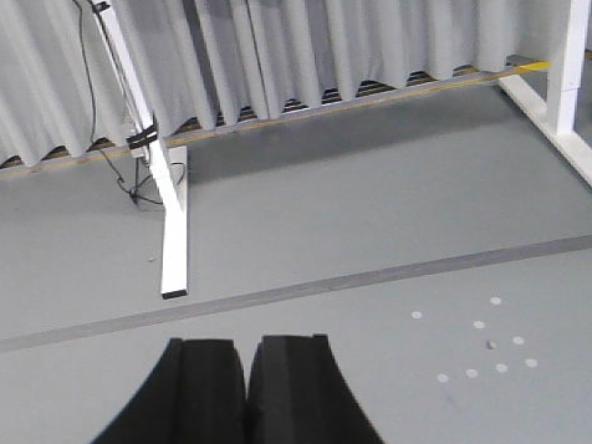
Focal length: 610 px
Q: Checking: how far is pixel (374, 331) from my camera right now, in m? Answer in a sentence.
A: The camera is separated from pixel (374, 331) by 1.28 m.
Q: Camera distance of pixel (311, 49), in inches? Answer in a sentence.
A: The range from the camera to pixel (311, 49) is 75 in.
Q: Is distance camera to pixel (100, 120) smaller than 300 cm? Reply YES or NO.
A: YES
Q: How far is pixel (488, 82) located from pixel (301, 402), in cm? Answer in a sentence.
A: The real-world distance between pixel (488, 82) and pixel (301, 402) is approximately 206 cm.
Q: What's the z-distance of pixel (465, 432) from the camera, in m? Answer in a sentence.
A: Pixel (465, 432) has a depth from the camera of 1.08 m.
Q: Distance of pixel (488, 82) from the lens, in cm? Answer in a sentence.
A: From where the picture was taken, pixel (488, 82) is about 202 cm away.
